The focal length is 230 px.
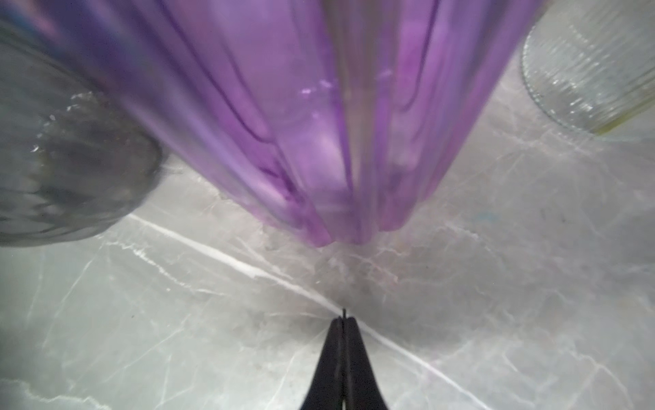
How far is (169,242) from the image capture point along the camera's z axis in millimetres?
135

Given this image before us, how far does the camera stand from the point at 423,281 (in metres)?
0.123

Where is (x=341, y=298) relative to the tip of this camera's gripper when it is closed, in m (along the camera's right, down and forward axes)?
(0.001, 0.000, 0.029)

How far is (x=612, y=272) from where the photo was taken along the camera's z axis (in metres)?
0.119

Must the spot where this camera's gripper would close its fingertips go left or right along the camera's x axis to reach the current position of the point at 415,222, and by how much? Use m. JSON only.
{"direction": "right", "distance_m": 0.042}

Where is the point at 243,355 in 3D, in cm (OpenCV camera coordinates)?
(-5.2, 7.7, 12.1)

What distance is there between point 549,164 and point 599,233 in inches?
1.63

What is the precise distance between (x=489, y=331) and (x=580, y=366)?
0.144 feet

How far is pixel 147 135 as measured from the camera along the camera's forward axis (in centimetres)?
13.6

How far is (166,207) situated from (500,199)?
195 mm

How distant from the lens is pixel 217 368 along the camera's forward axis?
0.120 m

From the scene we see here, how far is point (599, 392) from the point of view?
0.109m

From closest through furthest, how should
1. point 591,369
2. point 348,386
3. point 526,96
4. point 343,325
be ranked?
point 348,386 < point 343,325 < point 591,369 < point 526,96

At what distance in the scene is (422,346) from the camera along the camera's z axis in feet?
0.384

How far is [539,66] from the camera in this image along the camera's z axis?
5.64 inches

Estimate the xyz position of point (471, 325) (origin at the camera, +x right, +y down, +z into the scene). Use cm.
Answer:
(6.6, 6.1, 11.8)

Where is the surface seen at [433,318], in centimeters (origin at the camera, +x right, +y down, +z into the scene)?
(4.7, 5.9, 11.9)

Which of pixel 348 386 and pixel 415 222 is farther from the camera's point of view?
pixel 415 222

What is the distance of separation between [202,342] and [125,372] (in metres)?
0.043

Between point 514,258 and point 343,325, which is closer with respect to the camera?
point 343,325

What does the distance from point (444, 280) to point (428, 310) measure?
0.017 metres

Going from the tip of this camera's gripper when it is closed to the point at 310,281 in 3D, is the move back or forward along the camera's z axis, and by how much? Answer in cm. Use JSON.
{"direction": "forward", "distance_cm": 3.2}

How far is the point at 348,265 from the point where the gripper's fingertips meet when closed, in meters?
0.036

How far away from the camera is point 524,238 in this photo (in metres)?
0.125

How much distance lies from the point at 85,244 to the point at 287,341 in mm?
134

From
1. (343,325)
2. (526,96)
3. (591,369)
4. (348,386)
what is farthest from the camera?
(526,96)
